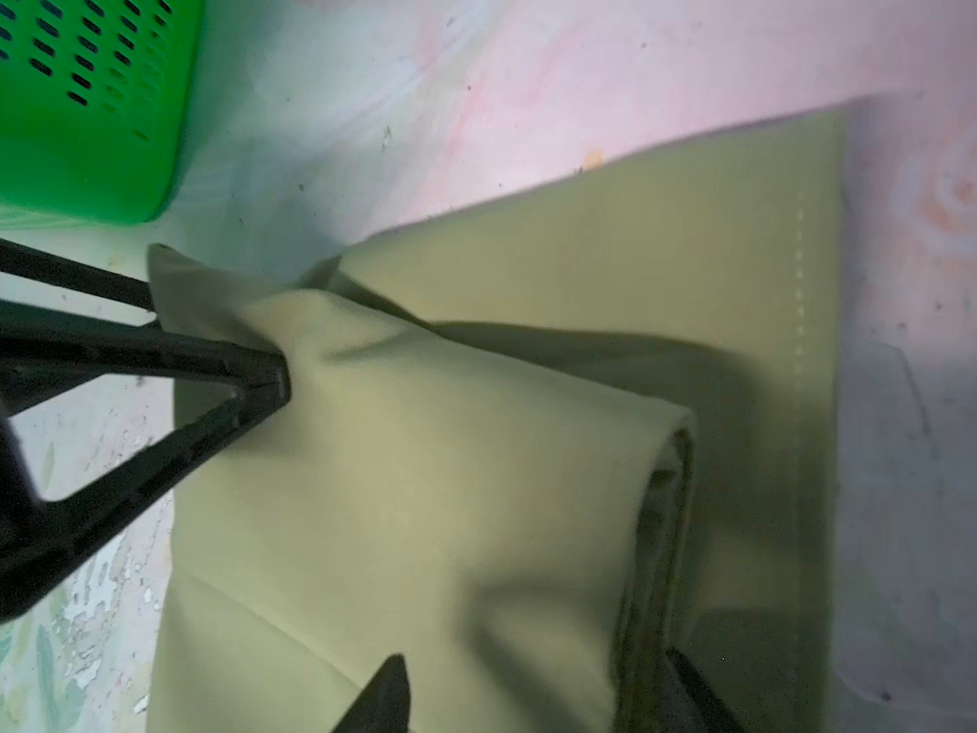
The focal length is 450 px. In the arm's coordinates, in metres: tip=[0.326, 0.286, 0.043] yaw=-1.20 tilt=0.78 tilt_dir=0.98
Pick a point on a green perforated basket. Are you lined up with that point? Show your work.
Green perforated basket: pixel (33, 95)
Going straight down, the gripper lands at: (573, 638)
Offset right in the image ≈ -0.200 m
Offset up in the image ≈ 0.183 m
Image right, in the arm's axes = (cos(yaw), sin(yaw)) = (cos(-1.20), sin(-1.20)) = (0.362, -0.932)
Image up, in the arm's axes = (-sin(yaw), cos(yaw)) = (0.932, 0.362)
Move = offset right × image right + offset up × image up = -0.200 × (0.362, -0.932) + 0.183 × (0.932, 0.362) = (0.098, 0.253) m
New position = tip + move = (0.326, 0.286) + (0.098, 0.253) = (0.424, 0.539) m
Distance to move = √(0.098² + 0.253²) = 0.271 m
Lined up (within 0.02 m)? 0.271 ≥ 0.02, so no
